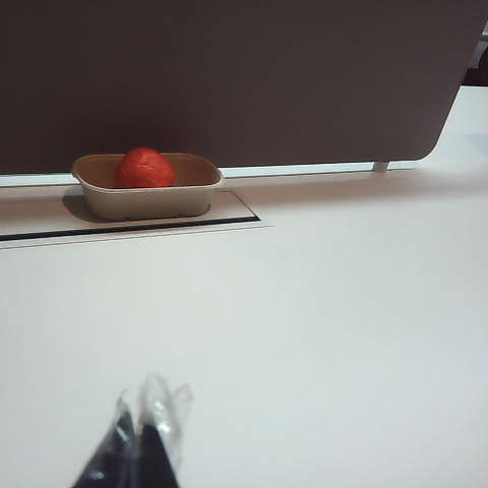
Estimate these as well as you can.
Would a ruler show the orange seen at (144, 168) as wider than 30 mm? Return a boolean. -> true
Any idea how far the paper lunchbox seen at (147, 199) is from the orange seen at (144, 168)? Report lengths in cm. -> Approximately 3.8 cm.
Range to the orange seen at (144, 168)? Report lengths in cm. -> Roughly 55.0 cm from the viewpoint.
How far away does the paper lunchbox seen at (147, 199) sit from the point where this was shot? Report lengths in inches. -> Looks like 21.8 in.
